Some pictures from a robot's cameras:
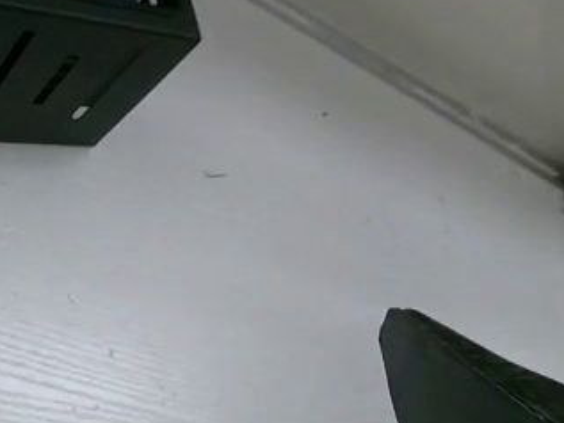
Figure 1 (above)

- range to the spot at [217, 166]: 53.3 cm
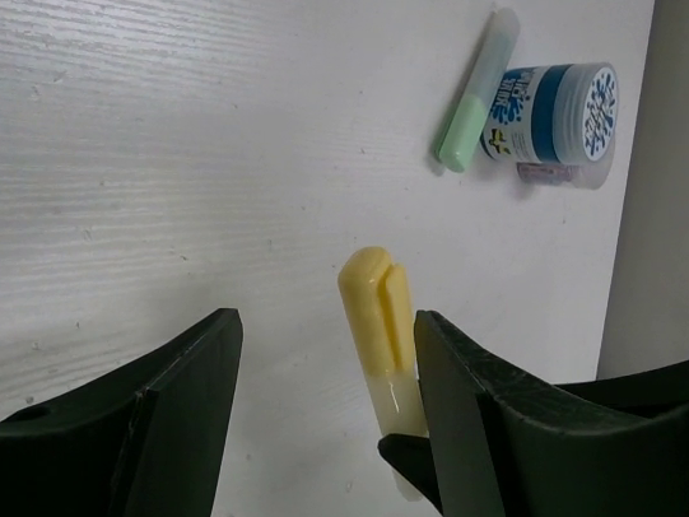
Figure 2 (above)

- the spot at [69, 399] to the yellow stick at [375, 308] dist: 9.7 cm
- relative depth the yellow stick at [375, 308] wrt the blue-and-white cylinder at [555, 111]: -14.3 cm
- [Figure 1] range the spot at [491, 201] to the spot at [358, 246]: 25.6 cm
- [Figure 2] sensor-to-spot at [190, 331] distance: 12.1 cm
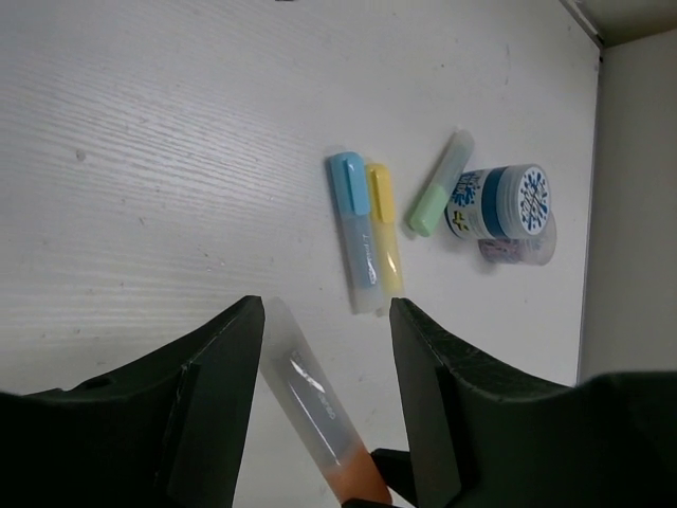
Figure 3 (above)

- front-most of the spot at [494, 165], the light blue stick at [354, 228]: the light blue stick at [354, 228]
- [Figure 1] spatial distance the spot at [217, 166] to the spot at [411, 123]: 29.2 cm
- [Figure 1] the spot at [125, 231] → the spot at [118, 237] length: 0.7 cm
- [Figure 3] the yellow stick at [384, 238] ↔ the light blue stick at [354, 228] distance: 2.9 cm
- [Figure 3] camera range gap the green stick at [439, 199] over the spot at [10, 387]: 16.7 cm
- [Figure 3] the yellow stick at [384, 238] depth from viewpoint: 31.3 cm
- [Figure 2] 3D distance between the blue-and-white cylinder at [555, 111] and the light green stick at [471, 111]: 5.1 cm
